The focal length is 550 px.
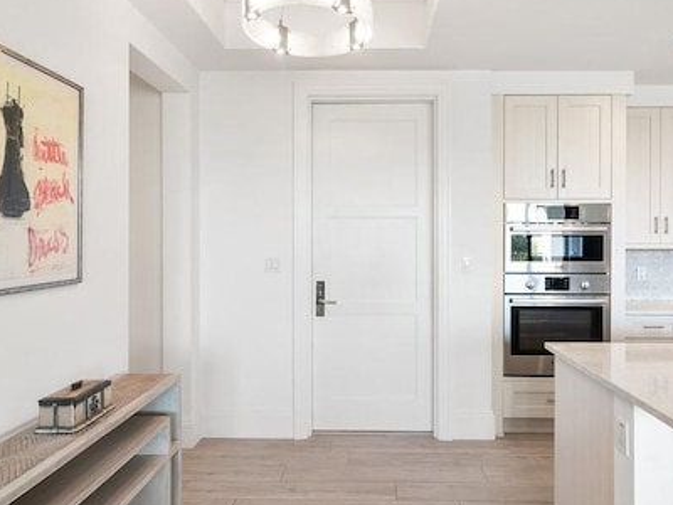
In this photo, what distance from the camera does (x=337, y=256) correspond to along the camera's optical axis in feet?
12.5

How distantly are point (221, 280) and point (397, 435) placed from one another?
1.60 meters

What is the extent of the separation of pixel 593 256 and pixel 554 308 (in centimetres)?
45

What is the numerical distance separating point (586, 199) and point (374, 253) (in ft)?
4.95

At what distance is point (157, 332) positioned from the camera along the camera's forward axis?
3669 millimetres

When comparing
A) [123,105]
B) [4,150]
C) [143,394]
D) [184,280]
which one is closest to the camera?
[4,150]

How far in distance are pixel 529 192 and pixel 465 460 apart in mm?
1811

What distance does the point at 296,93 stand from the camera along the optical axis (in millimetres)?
3683

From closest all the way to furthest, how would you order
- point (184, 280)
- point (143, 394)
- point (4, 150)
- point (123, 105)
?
point (4, 150) < point (143, 394) < point (123, 105) < point (184, 280)

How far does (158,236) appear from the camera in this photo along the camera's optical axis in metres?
3.63

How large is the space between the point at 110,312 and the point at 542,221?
9.03 feet

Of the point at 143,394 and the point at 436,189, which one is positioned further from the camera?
the point at 436,189

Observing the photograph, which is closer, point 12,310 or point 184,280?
point 12,310

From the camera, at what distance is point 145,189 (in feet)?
12.0

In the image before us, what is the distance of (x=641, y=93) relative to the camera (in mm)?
3888

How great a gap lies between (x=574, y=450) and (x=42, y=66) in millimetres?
2461

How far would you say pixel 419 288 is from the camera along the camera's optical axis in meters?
3.76

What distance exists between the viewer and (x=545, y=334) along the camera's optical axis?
3.68 metres

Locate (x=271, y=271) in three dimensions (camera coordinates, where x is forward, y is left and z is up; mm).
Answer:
(3728, 431, -131)

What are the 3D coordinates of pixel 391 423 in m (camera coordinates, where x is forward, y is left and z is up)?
(3.78, -0.39, -1.19)

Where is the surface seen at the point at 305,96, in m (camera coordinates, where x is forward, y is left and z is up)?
(3.68, 0.20, 1.04)

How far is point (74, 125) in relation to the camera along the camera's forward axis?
6.97ft

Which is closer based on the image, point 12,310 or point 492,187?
point 12,310
